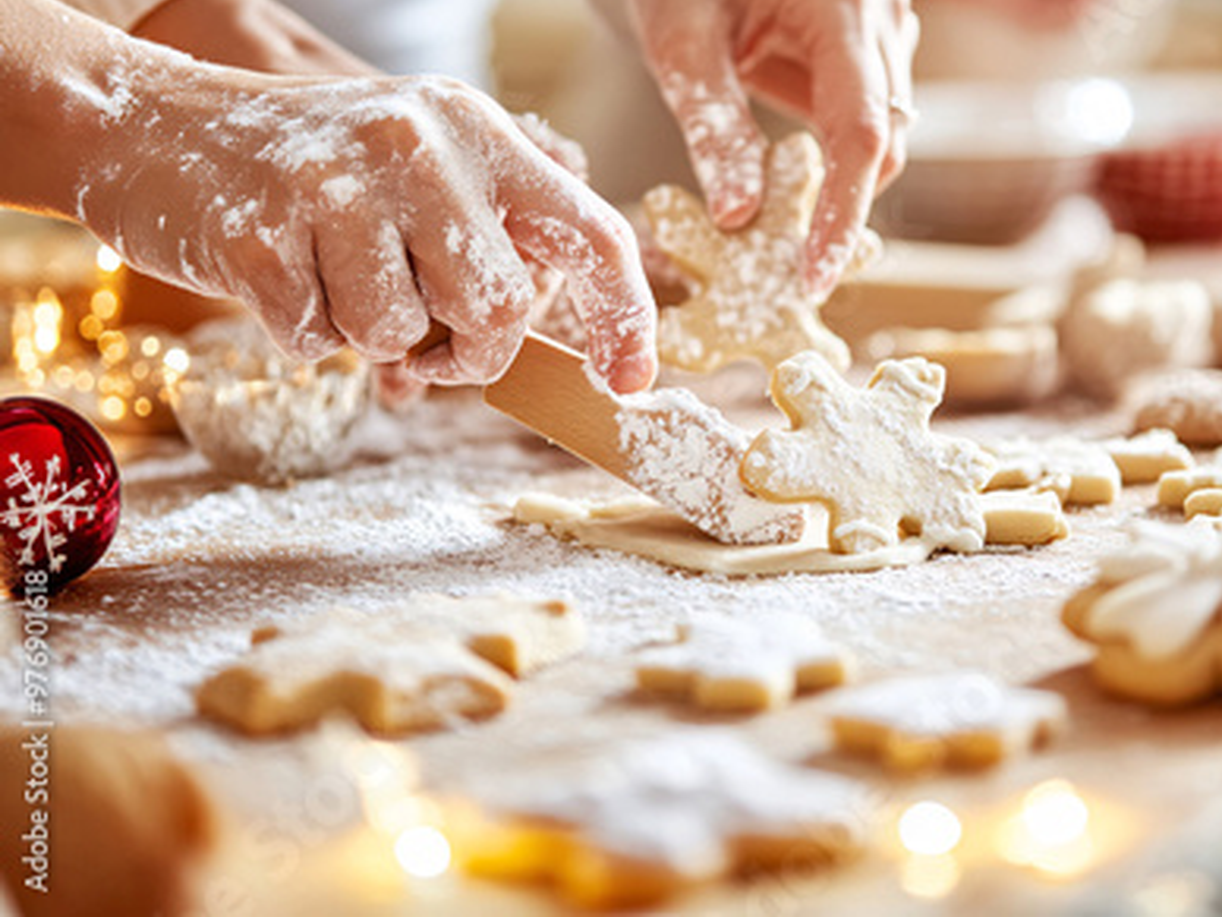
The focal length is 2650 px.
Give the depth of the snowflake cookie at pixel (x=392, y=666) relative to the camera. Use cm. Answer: 70.2 centimetres or so.
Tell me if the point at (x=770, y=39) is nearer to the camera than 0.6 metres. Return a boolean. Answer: false
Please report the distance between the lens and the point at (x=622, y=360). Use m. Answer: That's 0.809 metres.
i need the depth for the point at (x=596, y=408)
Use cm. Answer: That's 83.0 centimetres.
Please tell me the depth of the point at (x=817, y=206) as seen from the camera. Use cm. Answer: Approximately 87.7 centimetres.
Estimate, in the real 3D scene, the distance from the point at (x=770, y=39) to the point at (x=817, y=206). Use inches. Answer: They're about 3.3 inches apart.
